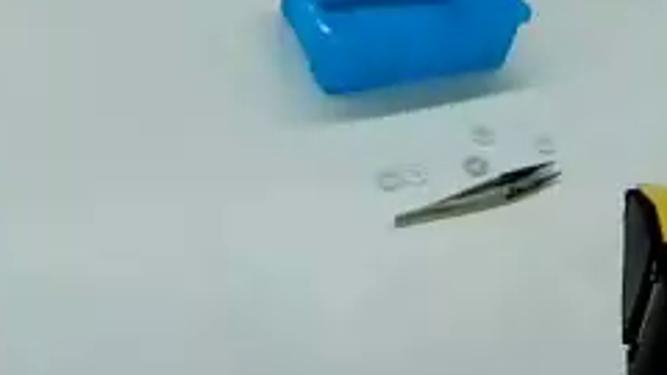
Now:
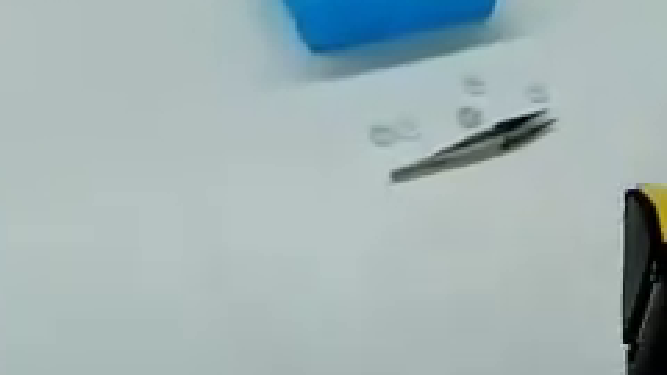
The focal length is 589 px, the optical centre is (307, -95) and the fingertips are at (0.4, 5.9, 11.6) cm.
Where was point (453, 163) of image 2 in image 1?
[458, 210]
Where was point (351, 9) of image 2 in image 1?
[365, 53]
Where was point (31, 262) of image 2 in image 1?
[34, 277]
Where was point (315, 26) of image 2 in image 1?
[329, 68]
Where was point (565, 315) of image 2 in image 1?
[561, 363]
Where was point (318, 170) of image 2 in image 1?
[323, 210]
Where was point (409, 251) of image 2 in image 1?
[410, 295]
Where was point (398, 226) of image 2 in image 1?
[402, 270]
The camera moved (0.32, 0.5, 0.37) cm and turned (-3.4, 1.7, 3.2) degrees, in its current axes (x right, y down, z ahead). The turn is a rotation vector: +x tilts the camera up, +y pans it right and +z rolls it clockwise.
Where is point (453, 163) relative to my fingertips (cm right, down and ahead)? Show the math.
Match in image 1: (458, 210)
Lens distortion: too large to triangulate
Estimated depth: about 30.9 cm
Right of the camera: about 8.4 cm
Down from the camera: about 14.9 cm
Offset = (right, down, depth) - fingertips = (8.4, 14.9, 30.9) - (0.4, 5.9, 11.6) = (8.0, 9.0, 19.3) cm
Would closing now pinch that exact spot? no
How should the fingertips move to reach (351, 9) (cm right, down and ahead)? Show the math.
Match in image 1: (365, 53)
Lens distortion: small
Without the rotation = (365, 53) rotated by (3.4, -1.7, -3.2) degrees = (354, 13)
Parallax in y = 13 - 9 = 4 px, too small to triangulate
Estimated depth: about 37.6 cm
Right of the camera: about 2.9 cm
Down from the camera: about 6.8 cm
Offset = (right, down, depth) - fingertips = (2.9, 6.8, 37.6) - (0.4, 5.9, 11.6) = (2.5, 0.9, 26.0) cm
Would closing now pinch that exact spot? no
